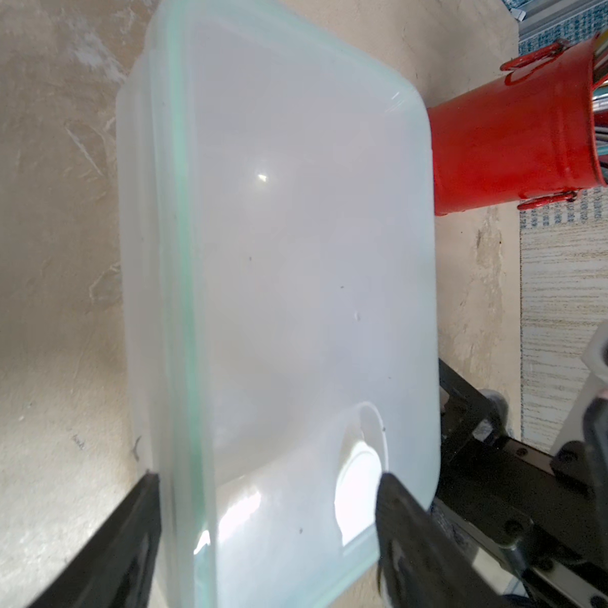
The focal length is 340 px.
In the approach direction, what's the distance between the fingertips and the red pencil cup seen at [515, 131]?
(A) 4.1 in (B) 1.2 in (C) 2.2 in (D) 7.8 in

(D) 7.8 in

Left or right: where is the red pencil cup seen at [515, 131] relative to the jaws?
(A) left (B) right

(B) right

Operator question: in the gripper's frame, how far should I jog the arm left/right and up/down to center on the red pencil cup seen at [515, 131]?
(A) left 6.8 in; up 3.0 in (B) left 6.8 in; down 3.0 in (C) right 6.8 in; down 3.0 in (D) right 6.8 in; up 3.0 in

(D) right 6.8 in; up 3.0 in

